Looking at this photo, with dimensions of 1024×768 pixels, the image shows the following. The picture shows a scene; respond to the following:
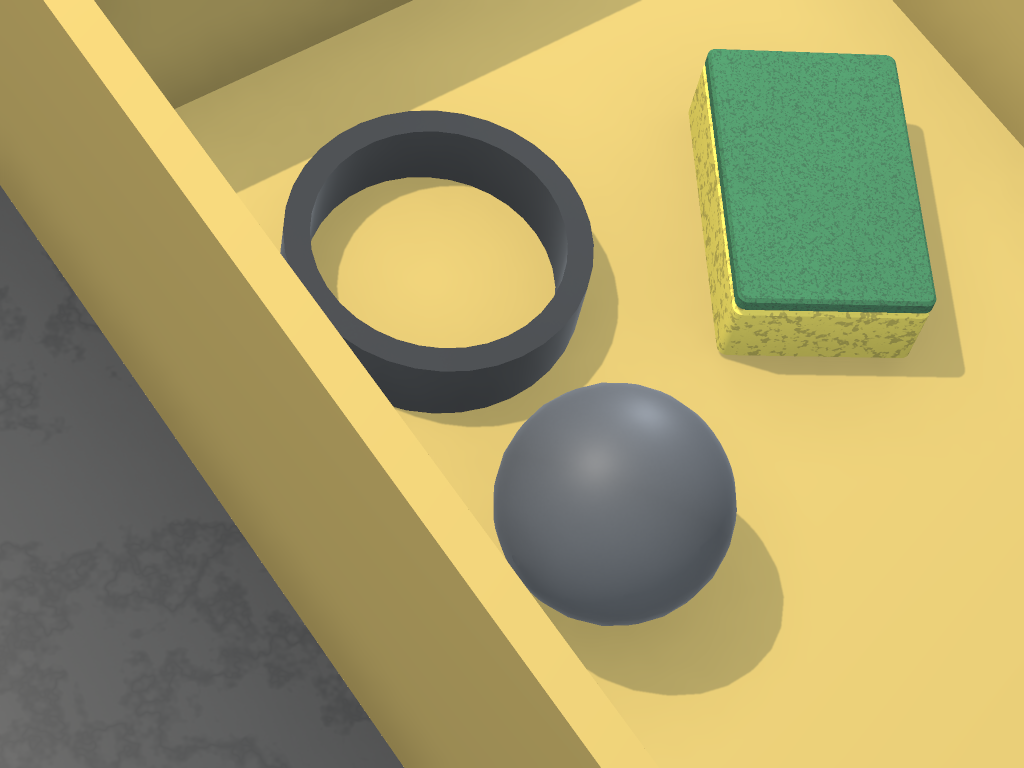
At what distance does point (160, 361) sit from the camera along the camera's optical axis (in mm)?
726

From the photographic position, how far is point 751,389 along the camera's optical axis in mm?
779

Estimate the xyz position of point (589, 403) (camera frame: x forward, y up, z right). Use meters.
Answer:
(0.698, -0.005, 0.021)

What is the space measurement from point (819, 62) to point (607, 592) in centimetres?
20.4

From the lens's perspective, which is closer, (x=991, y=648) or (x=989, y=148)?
(x=991, y=648)

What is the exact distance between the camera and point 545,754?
609 millimetres

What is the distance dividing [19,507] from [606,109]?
0.749 feet

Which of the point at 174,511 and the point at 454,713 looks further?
the point at 174,511

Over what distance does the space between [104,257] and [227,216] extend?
0.093 metres

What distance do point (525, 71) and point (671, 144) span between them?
5.2 cm

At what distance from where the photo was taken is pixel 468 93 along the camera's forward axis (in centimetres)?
82.0

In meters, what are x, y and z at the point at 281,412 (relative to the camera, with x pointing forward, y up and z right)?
(0.658, -0.007, -0.058)

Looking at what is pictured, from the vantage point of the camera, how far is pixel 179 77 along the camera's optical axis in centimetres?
78.9

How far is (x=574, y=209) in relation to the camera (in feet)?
2.539

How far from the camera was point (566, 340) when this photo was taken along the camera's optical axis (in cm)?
76.9

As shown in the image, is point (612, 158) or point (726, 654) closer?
point (726, 654)

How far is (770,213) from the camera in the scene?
77.3cm

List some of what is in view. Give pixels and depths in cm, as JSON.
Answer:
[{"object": "sponge", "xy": [809, 205], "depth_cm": 77.6}]
